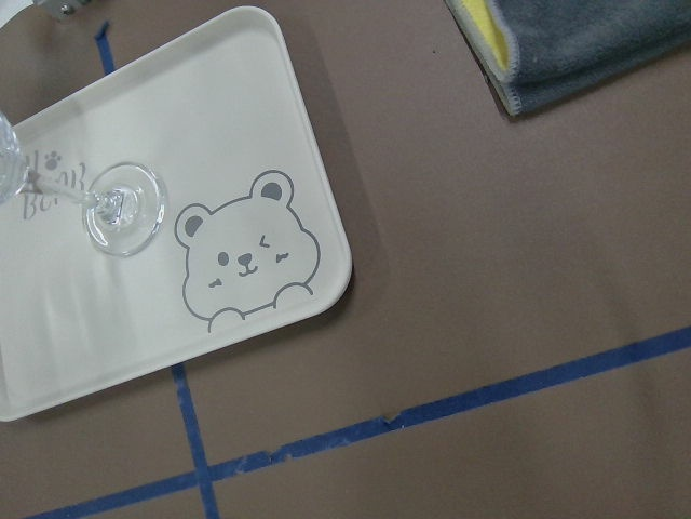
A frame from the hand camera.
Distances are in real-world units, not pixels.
[request] what is distance between the spot at pixel column 208, row 149 and the spot at pixel column 202, row 399
Answer in a sentence.
[reply] The straight-line distance between the spot at pixel column 208, row 149 and the spot at pixel column 202, row 399 is 172mm.
[request] what is distance between the spot at pixel column 552, row 63 and the spot at pixel column 165, row 164
Answer in a sentence.
[reply] The straight-line distance between the spot at pixel column 552, row 63 and the spot at pixel column 165, row 164 is 262mm.
[request] what is distance between the spot at pixel column 188, row 384 and the spot at pixel column 656, row 90
Answer in a sentence.
[reply] The straight-line distance between the spot at pixel column 188, row 384 and the spot at pixel column 656, row 90 is 335mm.
[request] Note to self: check how much farther the spot at pixel column 296, row 349 is from the camera than the spot at pixel column 552, row 63. Answer in a sentence.
[reply] The depth gap between the spot at pixel column 552, row 63 and the farther spot at pixel column 296, row 349 is 44mm.
[request] Is the spot at pixel column 188, row 384 nearer the camera than the spot at pixel column 656, row 90, or is it the reverse? Answer in a sentence.
[reply] Of the spot at pixel column 188, row 384 and the spot at pixel column 656, row 90, nearest the camera position is the spot at pixel column 656, row 90.
[request] How far away does the spot at pixel column 202, row 399 sit from the point where this was shot? Answer in a sentence.
[reply] The camera sees the spot at pixel column 202, row 399 at a depth of 331mm.
[request] What distance is the spot at pixel column 165, row 164 from the camera at? Answer in a sentence.
[reply] Seen from the camera, the spot at pixel column 165, row 164 lies at a depth of 362mm.
[request] How far back from the lens is the spot at pixel column 208, row 149? Answer in a sentence.
[reply] In camera coordinates, the spot at pixel column 208, row 149 has a depth of 353mm.
